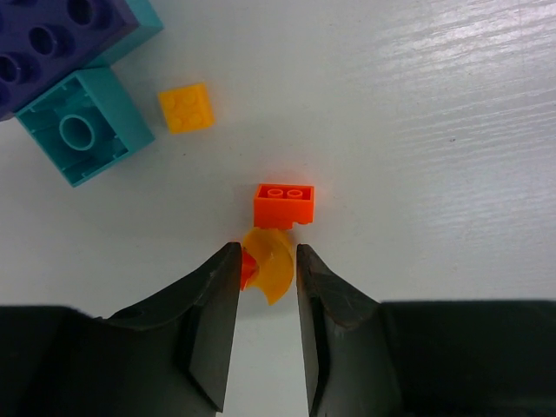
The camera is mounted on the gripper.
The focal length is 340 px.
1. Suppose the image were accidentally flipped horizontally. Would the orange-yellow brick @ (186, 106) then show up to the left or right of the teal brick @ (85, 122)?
left
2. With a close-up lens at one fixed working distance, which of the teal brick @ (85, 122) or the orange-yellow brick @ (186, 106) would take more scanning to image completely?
the teal brick
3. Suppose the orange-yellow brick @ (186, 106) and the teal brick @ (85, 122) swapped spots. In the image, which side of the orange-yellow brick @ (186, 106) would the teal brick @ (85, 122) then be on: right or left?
right
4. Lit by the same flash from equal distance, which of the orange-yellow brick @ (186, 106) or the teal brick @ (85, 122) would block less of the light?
the orange-yellow brick
